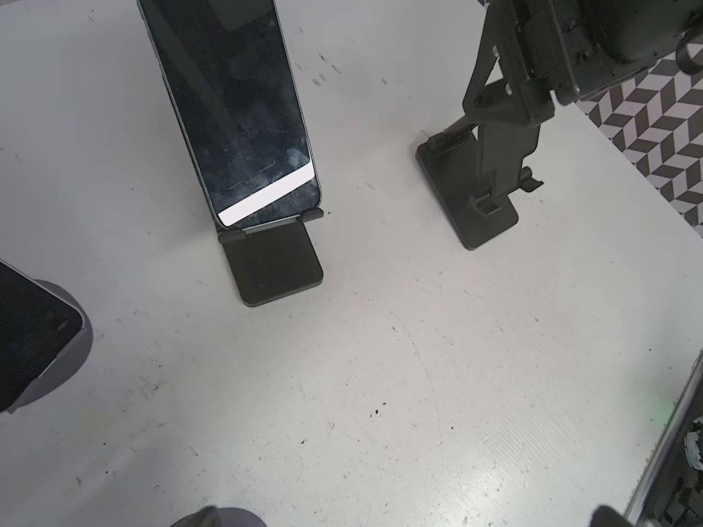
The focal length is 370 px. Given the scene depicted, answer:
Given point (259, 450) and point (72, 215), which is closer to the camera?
point (259, 450)

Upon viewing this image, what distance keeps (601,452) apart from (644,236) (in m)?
0.266

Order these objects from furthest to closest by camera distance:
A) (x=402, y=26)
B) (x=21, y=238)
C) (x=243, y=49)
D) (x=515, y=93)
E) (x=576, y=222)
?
(x=402, y=26)
(x=576, y=222)
(x=21, y=238)
(x=243, y=49)
(x=515, y=93)

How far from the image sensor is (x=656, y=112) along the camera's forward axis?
46.0 cm

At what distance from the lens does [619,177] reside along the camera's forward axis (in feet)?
1.521

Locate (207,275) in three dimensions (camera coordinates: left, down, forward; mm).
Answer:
(117, 12, 323)

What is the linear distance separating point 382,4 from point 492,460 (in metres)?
0.510

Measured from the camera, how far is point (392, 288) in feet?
1.130

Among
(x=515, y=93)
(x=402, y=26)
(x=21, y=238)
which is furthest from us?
(x=402, y=26)

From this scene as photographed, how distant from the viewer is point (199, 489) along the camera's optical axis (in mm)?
259

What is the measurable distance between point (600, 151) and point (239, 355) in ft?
1.647

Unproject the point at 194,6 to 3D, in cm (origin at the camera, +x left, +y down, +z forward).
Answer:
(8.5, -13.2, 23.4)

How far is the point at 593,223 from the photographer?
423 mm

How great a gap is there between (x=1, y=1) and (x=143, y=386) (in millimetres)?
360

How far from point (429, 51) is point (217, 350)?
1.365 feet

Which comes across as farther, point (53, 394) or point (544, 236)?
point (544, 236)

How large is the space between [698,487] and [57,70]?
688 millimetres

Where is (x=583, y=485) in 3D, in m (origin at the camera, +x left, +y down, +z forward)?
(-0.212, 0.189, 0.296)

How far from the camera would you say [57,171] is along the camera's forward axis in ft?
1.114

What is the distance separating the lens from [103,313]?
298 millimetres

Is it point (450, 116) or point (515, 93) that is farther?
point (450, 116)

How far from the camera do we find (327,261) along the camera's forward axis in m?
0.345

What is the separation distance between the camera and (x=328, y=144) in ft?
1.305
